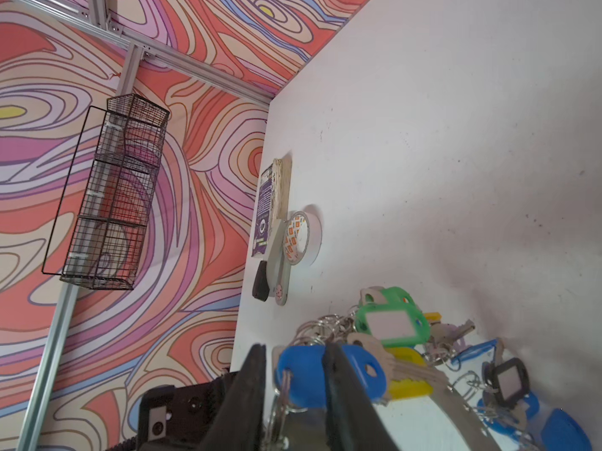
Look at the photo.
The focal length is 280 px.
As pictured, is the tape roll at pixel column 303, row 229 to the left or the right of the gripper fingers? right
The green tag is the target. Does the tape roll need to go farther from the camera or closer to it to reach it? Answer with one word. closer
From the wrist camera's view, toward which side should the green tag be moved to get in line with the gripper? left
